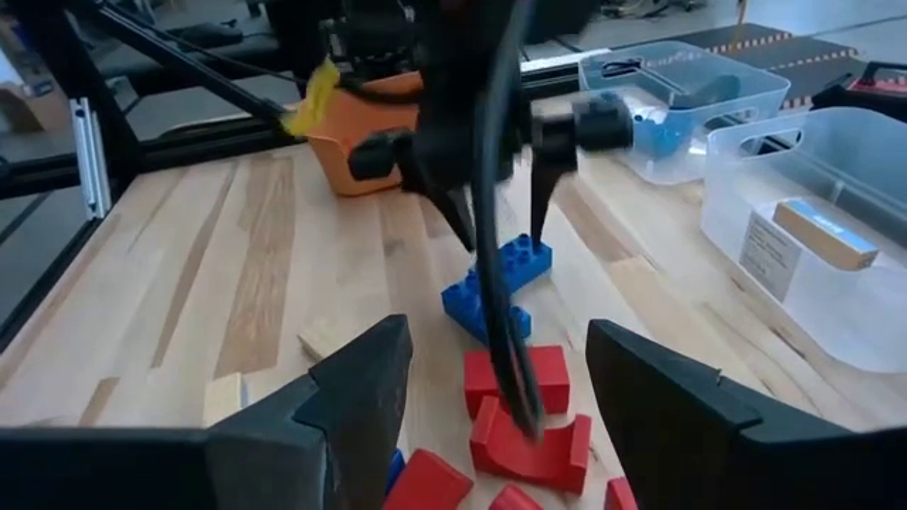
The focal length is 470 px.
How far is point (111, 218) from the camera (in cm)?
53.6
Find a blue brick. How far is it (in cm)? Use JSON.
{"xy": [461, 302], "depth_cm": 33.8}
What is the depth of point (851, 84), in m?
1.583
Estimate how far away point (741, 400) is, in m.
0.068
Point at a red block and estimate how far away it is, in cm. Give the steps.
Pixel: (549, 462)
Edges: (473, 431), (586, 455)
Size in pixels = √((586 - 473)² + (455 - 431)²) = 116 px
Physical size ≈ 5.9 cm
Depth = focal length × physical size / size in pixels = 470 × 5.9 / 116 = 23.9 cm
